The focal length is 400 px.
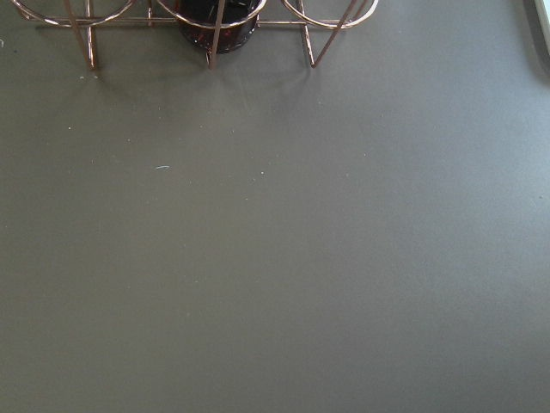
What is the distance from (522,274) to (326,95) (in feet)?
0.79

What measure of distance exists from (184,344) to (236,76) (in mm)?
215

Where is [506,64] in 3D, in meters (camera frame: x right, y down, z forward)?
(0.235, -0.147, 0.405)

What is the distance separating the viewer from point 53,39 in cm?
30.3

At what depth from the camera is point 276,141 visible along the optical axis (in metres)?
0.33

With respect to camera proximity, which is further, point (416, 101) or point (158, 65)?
point (416, 101)

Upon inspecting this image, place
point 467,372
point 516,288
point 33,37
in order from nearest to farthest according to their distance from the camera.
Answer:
point 33,37 → point 467,372 → point 516,288

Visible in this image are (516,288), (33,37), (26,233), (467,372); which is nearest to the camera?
(26,233)

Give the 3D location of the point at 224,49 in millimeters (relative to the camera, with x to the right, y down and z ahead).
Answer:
(-41, -128, 322)

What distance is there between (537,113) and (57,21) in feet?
1.46

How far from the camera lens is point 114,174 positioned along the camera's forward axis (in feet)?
0.97

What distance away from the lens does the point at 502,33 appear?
0.41 metres

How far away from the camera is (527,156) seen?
1.278 ft

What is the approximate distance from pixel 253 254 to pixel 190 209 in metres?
0.06

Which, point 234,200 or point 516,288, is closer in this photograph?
point 234,200

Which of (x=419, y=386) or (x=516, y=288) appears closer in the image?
(x=419, y=386)

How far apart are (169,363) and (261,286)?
0.275 feet

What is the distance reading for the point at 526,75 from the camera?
0.41 metres

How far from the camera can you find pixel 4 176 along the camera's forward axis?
278 millimetres

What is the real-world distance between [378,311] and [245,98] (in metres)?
0.21

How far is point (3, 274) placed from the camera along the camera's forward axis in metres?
0.27

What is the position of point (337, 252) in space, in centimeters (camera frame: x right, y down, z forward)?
(5.0, 3.5, 32.5)

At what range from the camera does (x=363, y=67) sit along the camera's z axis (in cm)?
36.4
